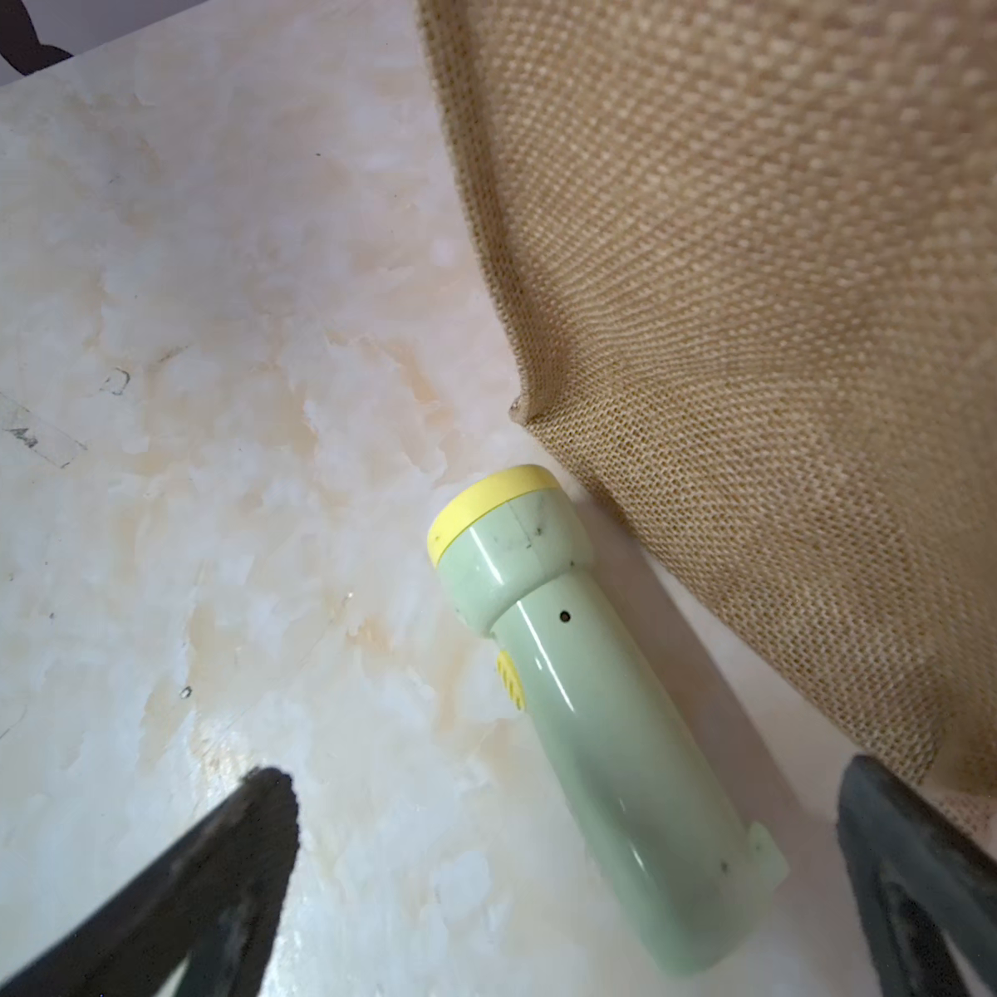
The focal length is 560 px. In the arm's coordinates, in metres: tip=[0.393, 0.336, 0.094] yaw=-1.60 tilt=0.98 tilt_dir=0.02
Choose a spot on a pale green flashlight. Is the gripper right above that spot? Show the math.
Pale green flashlight: at (592, 708)
Going straight down, the gripper lands at: (582, 804)
Gap right in the image ~ 0.002 m
Gap up in the image ~ 0.020 m
Image right, in the arm's axes = (cos(yaw), sin(yaw)) = (cos(-1.60), sin(-1.60)) = (-0.029, -1.000)
Image up, in the arm's axes = (-sin(yaw), cos(yaw)) = (1.000, -0.029)
Move = gap right * image right + gap up * image up = 0.002 * (-0.029, -1.000) + 0.020 * (1.000, -0.029) = (0.020, -0.003) m
New position = tip + move = (0.393, 0.336) + (0.020, -0.003) = (0.413, 0.333) m
Distance to move = sqrt(0.020**2 + (-0.003)**2) = 0.02022 m
Lined up (within 0.02 m)? 0.02022 >= 0.02, so no
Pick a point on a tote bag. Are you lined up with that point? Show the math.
Tote bag: at (912, 346)
Going straight down, the gripper lands at: (582, 804)
Gap right in the image ~ 0.052 m
Gap up in the image ~ 0.055 m
Image right, in the arm's axes = (cos(yaw), sin(yaw)) = (cos(-1.60), sin(-1.60)) = (-0.029, -1.000)
Image up, in the arm's axes = (-sin(yaw), cos(yaw)) = (1.000, -0.029)
Move = gap right * image right + gap up * image up = 0.052 * (-0.029, -1.000) + 0.055 * (1.000, -0.029) = (0.053, -0.054) m
New position = tip + move = (0.393, 0.336) + (0.053, -0.054) = (0.446, 0.282) m
Distance to move = sqrt(0.053**2 + (-0.054)**2) = 0.076 m
Lined up (within 0.02 m)? 0.076 >= 0.02, so no
